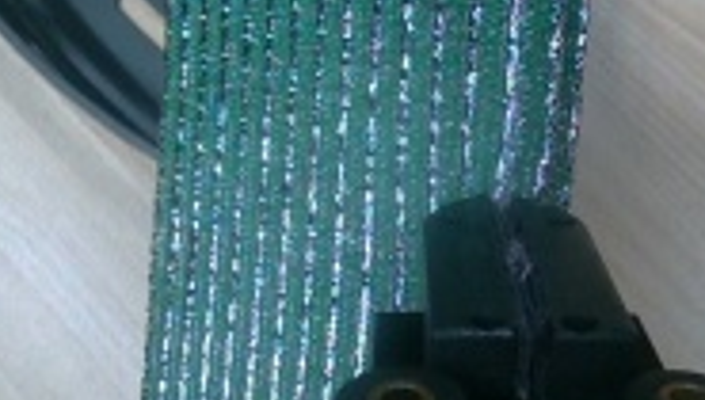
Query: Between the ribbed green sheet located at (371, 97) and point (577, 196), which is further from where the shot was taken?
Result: Point (577, 196).
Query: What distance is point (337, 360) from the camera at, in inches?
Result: 5.4in.
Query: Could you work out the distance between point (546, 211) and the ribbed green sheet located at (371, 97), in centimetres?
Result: 3.9cm.
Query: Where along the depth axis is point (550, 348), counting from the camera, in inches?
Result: 3.0in.
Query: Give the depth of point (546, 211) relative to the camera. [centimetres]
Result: 10.8cm.
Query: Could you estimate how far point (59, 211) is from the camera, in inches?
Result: 10.1in.
